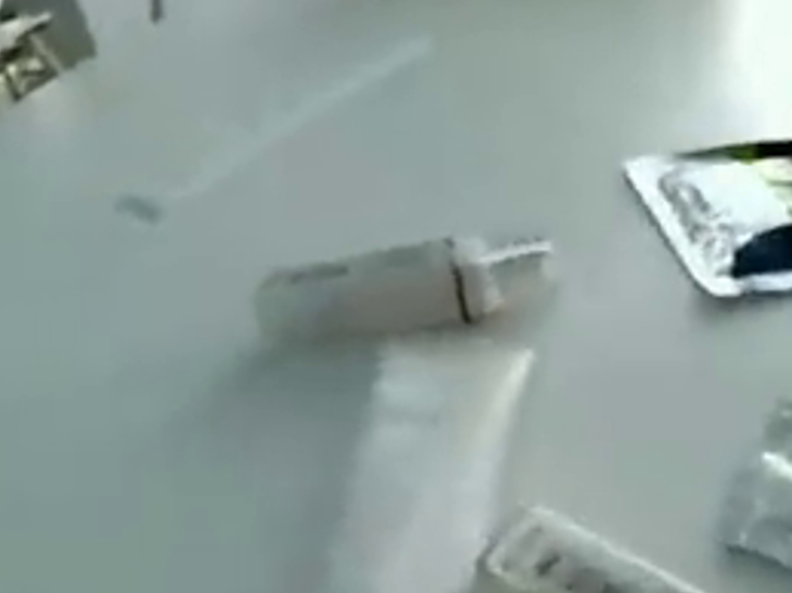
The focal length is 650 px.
Let me know the depth of the white bottle seen at column 457, row 279.
Answer: 24.9 cm
The white bottle seen at column 457, row 279: how wide?
Answer: 3.2 cm
How long is the white bottle seen at column 457, row 279, measured along its longest visible side?
Answer: 11.8 cm
